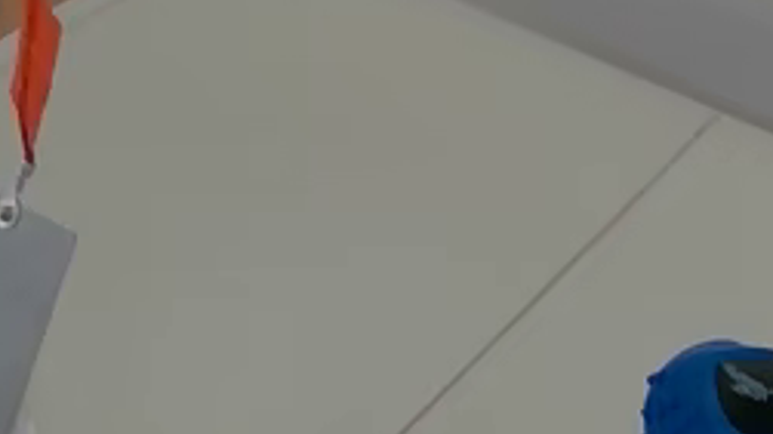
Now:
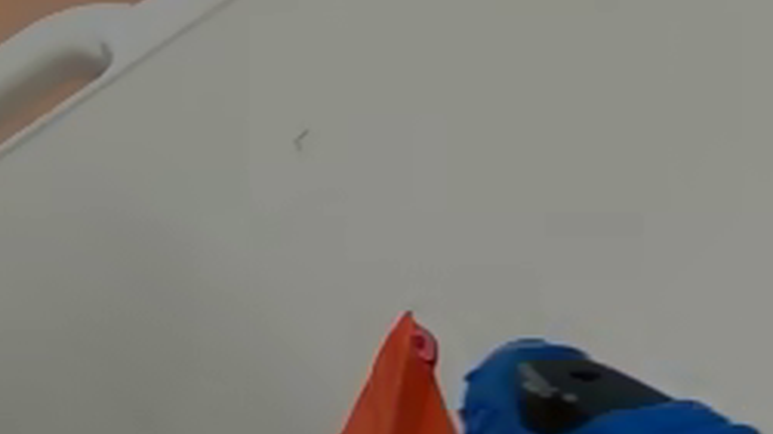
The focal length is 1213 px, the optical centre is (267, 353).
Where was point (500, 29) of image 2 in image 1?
[155, 92]
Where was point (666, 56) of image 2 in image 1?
[260, 100]
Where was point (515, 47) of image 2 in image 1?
[165, 101]
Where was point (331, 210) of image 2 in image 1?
[47, 195]
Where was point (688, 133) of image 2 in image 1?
[274, 139]
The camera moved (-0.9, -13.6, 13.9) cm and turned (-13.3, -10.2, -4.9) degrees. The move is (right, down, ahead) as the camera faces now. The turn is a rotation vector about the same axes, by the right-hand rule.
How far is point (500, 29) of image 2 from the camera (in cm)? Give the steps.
In image 1: (155, 92)
Lens distortion: small
With the camera's turn undone = (155, 92) rotated by (13.3, 10.2, 4.9) degrees = (409, -225)
Parallax in y = -225 − 29 = -254 px
Pixels from centre = -225 − 353 = -578 px
Depth = (focal length × move down − pixels from centre × move ahead) ÷ parallax = (1213 × (-13.6) − (-578) × 13.9) ÷ (-254) = (-16496.8 − (-8034.2)) ÷ (-254) = -8462.6 ÷ (-254) = 33.3 cm
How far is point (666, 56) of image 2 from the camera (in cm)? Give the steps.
In image 1: (260, 100)
Lens distortion: small
With the camera's turn undone = (260, 100) rotated by (13.3, 10.2, 4.9) degrees = (524, -212)
Parallax in y = -212 − 56 = -268 px
Pixels from centre = -212 − 353 = -565 px
Depth = (focal length × move down − pixels from centre × move ahead) ÷ parallax = (1213 × (-13.6) − (-565) × 13.9) ÷ (-268) = (-16496.8 − (-7853.5)) ÷ (-268) = -8643.3 ÷ (-268) = 32.3 cm
